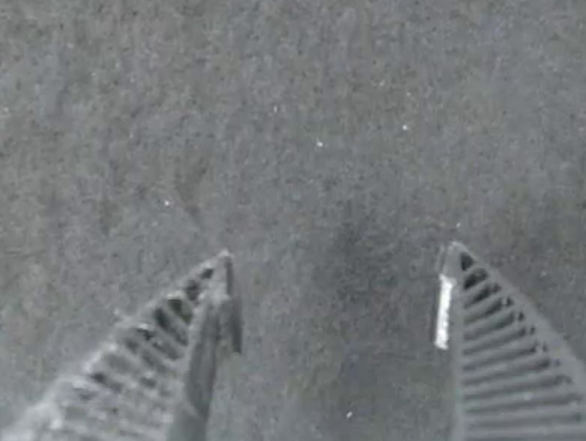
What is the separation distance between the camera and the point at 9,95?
165 millimetres

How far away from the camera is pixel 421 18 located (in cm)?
16.8

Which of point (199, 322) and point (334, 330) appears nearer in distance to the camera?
point (199, 322)

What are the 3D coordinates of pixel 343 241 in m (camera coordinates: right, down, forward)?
(0.012, 0.005, 0.160)

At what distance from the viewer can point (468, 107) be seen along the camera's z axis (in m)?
0.165

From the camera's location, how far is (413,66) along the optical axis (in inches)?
6.54

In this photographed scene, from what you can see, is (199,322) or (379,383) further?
(379,383)

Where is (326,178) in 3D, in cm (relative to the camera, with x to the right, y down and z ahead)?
(0.8, -1.0, 16.2)

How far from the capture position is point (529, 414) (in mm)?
91

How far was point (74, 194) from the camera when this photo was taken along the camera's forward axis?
0.531ft

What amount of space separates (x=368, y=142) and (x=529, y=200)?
41 mm

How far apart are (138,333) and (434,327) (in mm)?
74

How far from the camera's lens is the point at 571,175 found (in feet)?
0.536

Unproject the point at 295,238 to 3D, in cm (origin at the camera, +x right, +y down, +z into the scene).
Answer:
(0.1, 0.4, 16.0)

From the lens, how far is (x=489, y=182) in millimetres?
163

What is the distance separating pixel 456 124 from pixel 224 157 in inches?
2.23

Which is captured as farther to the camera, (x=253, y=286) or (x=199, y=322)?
(x=253, y=286)

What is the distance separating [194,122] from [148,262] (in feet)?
0.115

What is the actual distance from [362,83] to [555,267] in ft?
0.207

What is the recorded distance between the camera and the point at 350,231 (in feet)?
0.527

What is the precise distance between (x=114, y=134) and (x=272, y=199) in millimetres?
41
